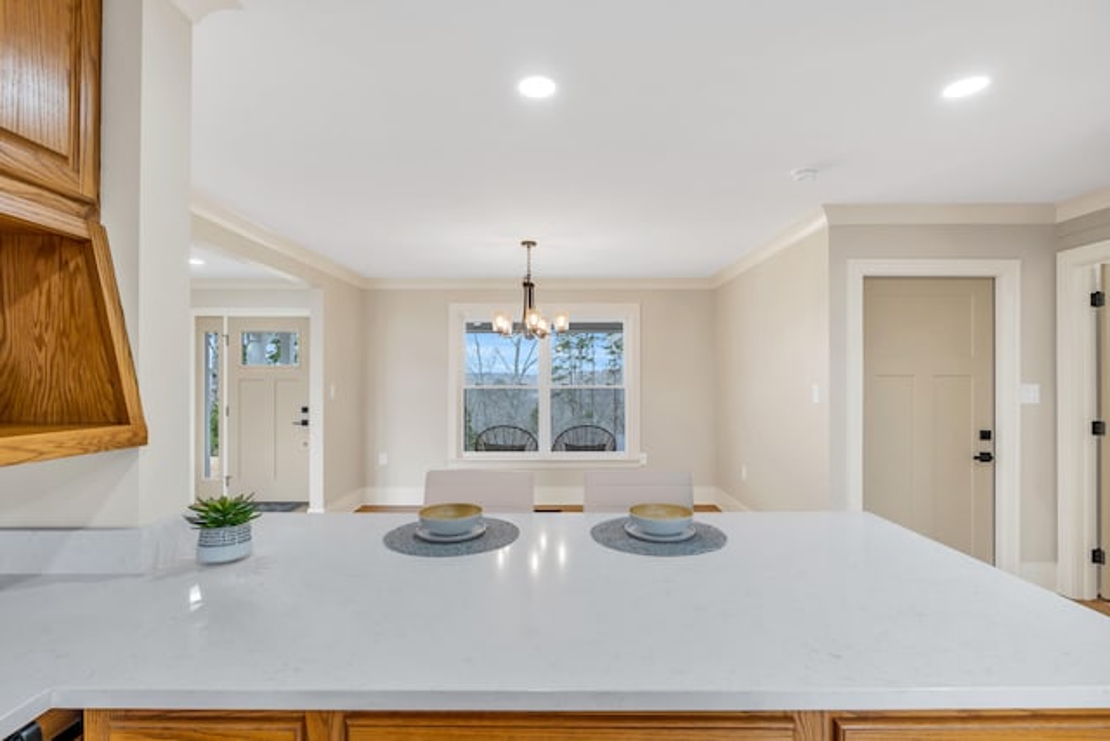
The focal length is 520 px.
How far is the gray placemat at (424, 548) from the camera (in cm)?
140.0
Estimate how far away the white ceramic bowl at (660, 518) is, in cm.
143.8
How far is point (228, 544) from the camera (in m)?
1.228
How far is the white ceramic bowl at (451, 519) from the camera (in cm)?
143.0
